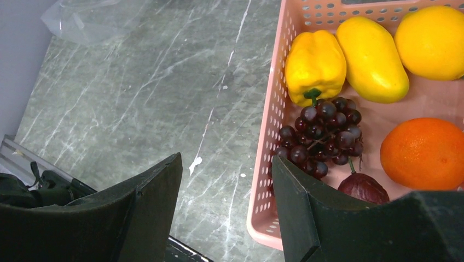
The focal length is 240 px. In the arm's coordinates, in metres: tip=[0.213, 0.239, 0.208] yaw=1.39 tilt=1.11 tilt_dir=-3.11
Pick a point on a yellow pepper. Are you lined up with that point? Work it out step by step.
Yellow pepper: at (316, 62)
Where the gripper would land if lowered vertically: (288, 168)
Error right in the image ≈ 0.051 m
Error up in the image ≈ 0.116 m
Image right, in the arm's axes = (cos(yaw), sin(yaw)) = (cos(1.39), sin(1.39)) = (0.180, 0.984)
Image up, in the arm's axes = (-sin(yaw), cos(yaw)) = (-0.984, 0.180)
Move = error right × image right + error up × image up = 0.051 × (0.180, 0.984) + 0.116 × (-0.984, 0.180) = (-0.105, 0.071) m
Goal = tip + move = (0.213, 0.239) + (-0.105, 0.071) = (0.108, 0.310) m
Distance to move = √((-0.105)² + 0.071²) = 0.127 m
Lined up (within 0.02 m)? 0.127 ≥ 0.02, so no
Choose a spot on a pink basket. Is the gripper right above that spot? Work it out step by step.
Pink basket: at (434, 99)
Where the gripper would land if lowered vertically: (288, 168)
Error right in the image ≈ 0.176 m
Error up in the image ≈ 0.078 m
Image right, in the arm's axes = (cos(yaw), sin(yaw)) = (cos(1.39), sin(1.39)) = (0.180, 0.984)
Image up, in the arm's axes = (-sin(yaw), cos(yaw)) = (-0.984, 0.180)
Move = error right × image right + error up × image up = 0.176 × (0.180, 0.984) + 0.078 × (-0.984, 0.180) = (-0.045, 0.187) m
Goal = tip + move = (0.213, 0.239) + (-0.045, 0.187) = (0.168, 0.426) m
Distance to move = √((-0.045)² + 0.187²) = 0.192 m
Lined up (within 0.02 m)? 0.192 ≥ 0.02, so no
